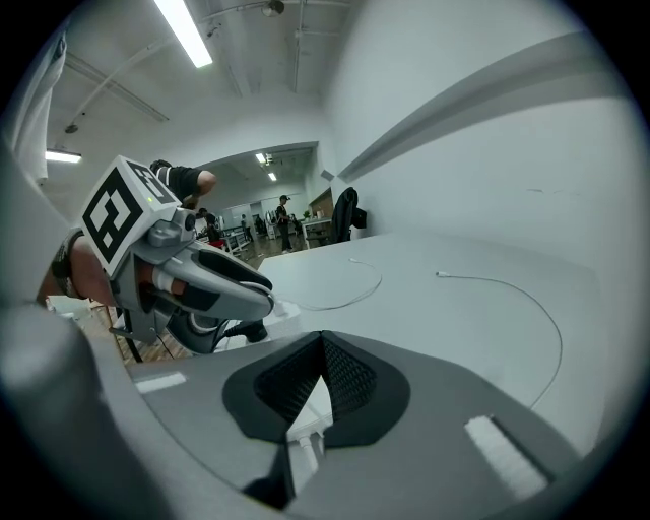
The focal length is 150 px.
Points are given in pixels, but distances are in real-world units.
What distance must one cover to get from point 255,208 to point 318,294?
535.6 cm

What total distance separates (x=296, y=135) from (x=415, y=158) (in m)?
2.157

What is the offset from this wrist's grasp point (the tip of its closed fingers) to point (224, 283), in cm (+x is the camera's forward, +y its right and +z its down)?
(0.3, -7.6, -3.1)

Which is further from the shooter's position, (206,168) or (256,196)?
(256,196)

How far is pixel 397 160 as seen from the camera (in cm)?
115.2

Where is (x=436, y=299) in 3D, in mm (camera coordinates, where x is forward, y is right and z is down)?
(261, 220, 86)

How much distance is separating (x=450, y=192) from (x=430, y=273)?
0.766m

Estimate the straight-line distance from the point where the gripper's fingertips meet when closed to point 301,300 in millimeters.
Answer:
262

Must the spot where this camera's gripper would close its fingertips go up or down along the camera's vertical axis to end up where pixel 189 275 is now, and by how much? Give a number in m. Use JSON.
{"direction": "up", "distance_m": 0.039}

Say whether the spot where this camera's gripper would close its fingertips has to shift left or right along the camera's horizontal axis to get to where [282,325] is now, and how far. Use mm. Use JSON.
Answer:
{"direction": "left", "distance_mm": 43}

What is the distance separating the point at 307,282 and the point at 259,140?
280.6 centimetres

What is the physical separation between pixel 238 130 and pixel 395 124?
2593mm

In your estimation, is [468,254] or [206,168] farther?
[206,168]

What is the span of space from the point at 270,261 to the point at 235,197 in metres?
5.169

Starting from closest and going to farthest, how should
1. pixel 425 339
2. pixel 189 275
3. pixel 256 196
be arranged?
pixel 189 275
pixel 425 339
pixel 256 196

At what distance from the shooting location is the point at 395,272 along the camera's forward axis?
0.413 metres

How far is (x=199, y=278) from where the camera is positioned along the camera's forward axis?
9.5 cm

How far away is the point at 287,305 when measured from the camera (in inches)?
7.28

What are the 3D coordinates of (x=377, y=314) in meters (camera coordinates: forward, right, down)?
(0.264, 0.094, 0.107)

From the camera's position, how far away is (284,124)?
2072 millimetres

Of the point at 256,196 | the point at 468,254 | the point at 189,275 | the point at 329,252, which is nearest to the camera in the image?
the point at 189,275

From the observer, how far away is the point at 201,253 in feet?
0.457

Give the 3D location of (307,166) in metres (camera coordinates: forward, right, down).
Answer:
(4.671, -0.656, -3.052)

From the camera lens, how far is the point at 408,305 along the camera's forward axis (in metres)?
0.267

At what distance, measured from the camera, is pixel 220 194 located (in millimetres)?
4407

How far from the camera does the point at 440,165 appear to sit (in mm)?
758

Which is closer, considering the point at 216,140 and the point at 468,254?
the point at 468,254
